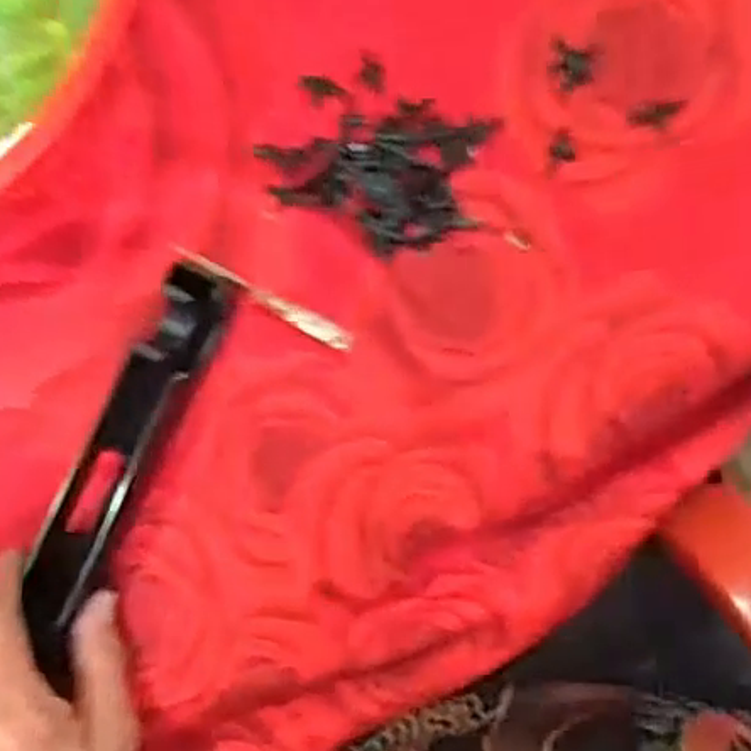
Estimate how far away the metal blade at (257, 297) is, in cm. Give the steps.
Endpoints: (177, 251), (350, 346)
Physical size ≈ 7.9 cm
Size in pixels = √((350 − 177)² + (346 − 251)²) = 197 px
Focal length ≈ 980 px
Distance from the camera = focal length × physical size ÷ size in pixels = 980 × 7.9 ÷ 197 = 39.3 cm
